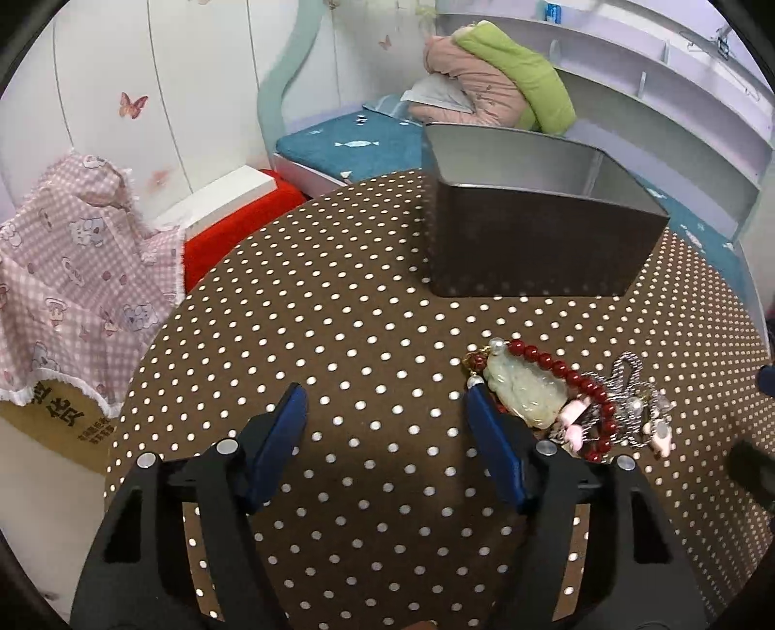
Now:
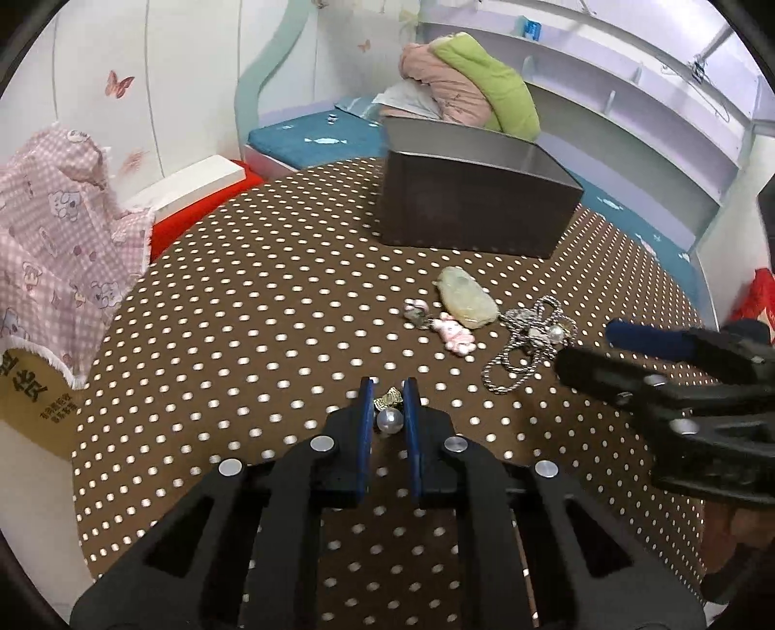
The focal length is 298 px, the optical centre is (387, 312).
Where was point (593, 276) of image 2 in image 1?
[667, 311]
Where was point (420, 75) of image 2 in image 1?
[446, 68]
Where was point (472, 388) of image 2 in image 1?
hidden
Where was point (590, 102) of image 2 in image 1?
[622, 84]
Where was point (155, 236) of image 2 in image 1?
[187, 255]
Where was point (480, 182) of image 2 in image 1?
[558, 218]
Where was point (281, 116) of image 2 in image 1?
[308, 120]
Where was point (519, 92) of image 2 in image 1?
[551, 79]
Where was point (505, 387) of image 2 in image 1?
hidden
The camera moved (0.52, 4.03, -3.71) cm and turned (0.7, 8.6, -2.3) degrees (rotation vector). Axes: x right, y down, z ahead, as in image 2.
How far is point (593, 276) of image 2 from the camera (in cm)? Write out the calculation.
Match in image 1: (667, 311)
Lens distortion: too large to triangulate
Depth ≈ 21.4 cm
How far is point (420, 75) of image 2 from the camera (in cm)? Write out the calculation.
Match in image 1: (446, 68)
Lens distortion: too large to triangulate
Depth ≈ 99.1 cm
